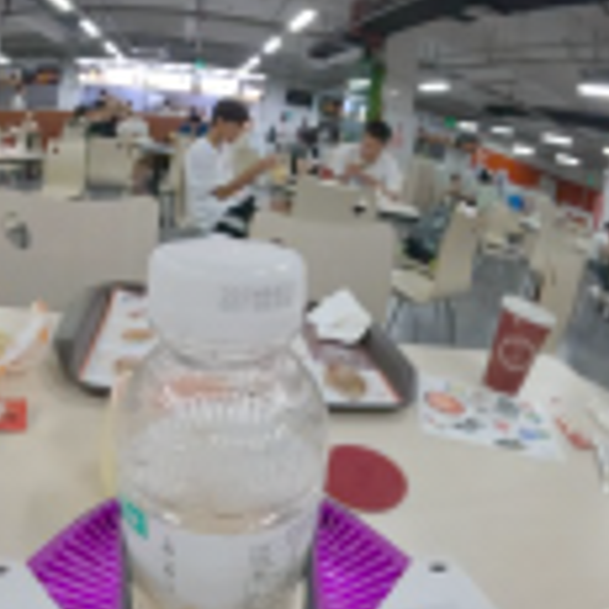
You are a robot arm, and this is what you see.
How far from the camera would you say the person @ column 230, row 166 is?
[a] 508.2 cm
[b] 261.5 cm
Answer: [b]
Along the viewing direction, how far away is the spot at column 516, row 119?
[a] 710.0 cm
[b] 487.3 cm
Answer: [a]
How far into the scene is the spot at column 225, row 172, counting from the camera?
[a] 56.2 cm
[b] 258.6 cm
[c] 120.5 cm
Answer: [b]
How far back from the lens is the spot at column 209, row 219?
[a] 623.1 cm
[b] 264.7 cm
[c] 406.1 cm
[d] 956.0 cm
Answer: [b]
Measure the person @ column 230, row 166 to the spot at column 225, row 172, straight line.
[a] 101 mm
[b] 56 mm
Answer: [b]
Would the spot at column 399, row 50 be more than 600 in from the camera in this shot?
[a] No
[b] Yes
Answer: [a]
